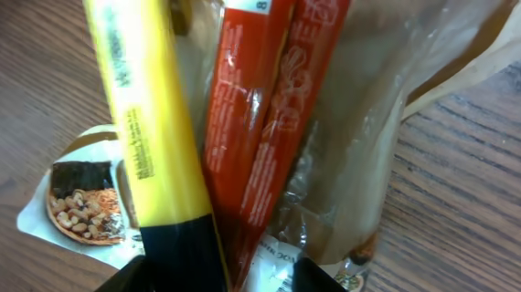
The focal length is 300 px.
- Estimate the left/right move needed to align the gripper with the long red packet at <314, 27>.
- About 0.020 m to the right, I think.
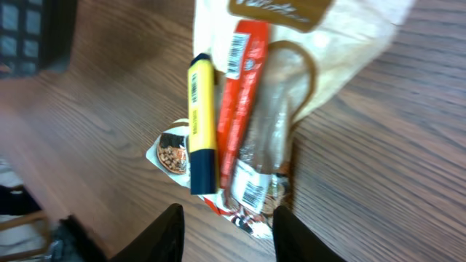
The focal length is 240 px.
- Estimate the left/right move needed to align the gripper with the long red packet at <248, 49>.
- About 0.012 m to the right, I think.
